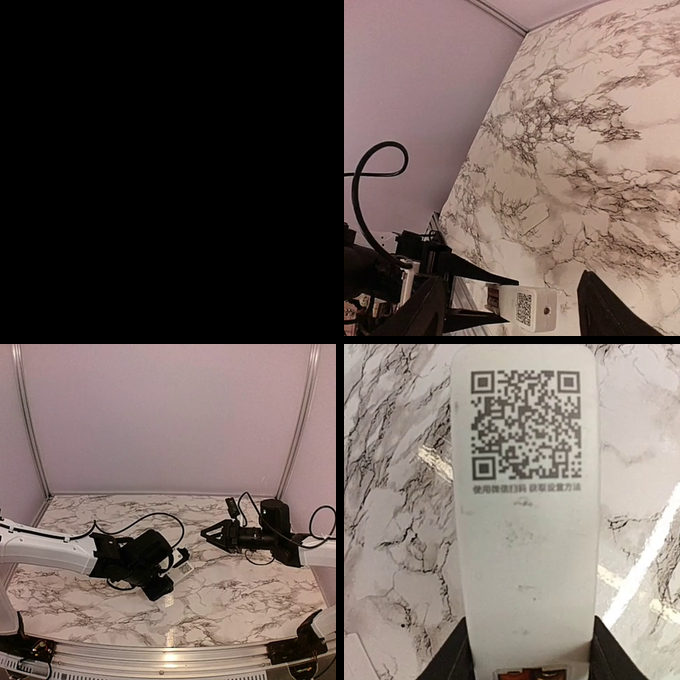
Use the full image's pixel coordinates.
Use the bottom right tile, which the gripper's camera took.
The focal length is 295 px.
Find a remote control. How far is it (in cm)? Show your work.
Location: (524, 524)
Edge pixels: (456, 512), (599, 511)
Size in pixels = sqrt((599 - 456)^2 + (512 - 511)^2) = 143 px
Actual size ≈ 3.4 cm
Distance = focal length * actual size / size in pixels = 295 * 3.4 / 143 = 7.0 cm
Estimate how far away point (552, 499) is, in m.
0.068
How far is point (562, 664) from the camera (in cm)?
7.4
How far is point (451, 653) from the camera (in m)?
0.064
